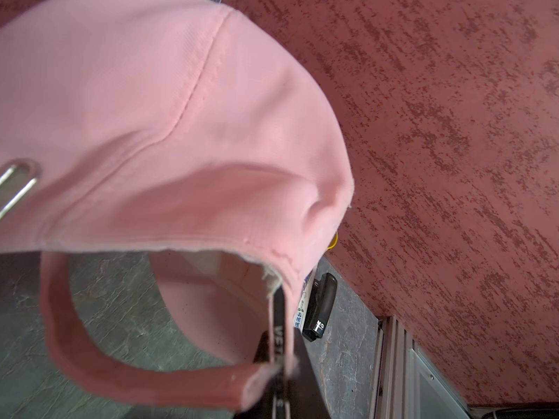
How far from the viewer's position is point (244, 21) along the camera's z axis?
14.2 cm

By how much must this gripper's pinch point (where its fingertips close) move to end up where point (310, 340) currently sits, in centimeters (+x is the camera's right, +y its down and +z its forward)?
(4.9, 14.3, 27.5)

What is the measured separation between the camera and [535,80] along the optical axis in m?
0.309

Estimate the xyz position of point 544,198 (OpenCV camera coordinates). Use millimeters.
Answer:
(399, -16, 353)

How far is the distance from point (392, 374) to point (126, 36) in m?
0.587

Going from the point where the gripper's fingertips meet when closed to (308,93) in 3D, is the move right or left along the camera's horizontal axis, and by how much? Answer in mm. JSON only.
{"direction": "right", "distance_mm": 19}

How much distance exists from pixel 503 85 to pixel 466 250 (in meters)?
0.257

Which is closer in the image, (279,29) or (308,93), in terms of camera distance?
(308,93)

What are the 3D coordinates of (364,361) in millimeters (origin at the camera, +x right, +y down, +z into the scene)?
(156, 259, 430)

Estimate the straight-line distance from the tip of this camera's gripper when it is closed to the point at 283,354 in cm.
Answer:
2.0

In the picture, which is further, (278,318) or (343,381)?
(343,381)

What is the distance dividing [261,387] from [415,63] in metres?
0.443

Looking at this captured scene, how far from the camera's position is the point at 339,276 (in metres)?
0.506

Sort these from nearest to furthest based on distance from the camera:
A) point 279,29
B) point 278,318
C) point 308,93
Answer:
1. point 278,318
2. point 308,93
3. point 279,29

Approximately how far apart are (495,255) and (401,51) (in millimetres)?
363

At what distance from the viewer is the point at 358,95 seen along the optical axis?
409 millimetres

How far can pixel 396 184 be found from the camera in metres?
0.439

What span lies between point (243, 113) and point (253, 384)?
0.396 ft

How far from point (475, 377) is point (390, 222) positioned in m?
0.400

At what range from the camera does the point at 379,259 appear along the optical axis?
0.518 m

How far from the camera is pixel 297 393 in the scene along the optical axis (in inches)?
2.50

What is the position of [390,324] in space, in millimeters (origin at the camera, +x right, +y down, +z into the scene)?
(257, 250, 546)

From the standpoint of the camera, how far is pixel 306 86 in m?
0.152

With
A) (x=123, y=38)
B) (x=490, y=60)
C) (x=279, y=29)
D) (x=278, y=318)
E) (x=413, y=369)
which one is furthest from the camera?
(x=413, y=369)

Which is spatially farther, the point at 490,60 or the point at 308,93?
the point at 490,60

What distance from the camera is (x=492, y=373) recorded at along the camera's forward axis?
0.505 m

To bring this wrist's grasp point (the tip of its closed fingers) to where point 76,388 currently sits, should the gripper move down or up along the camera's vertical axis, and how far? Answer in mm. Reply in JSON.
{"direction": "down", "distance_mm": 93}
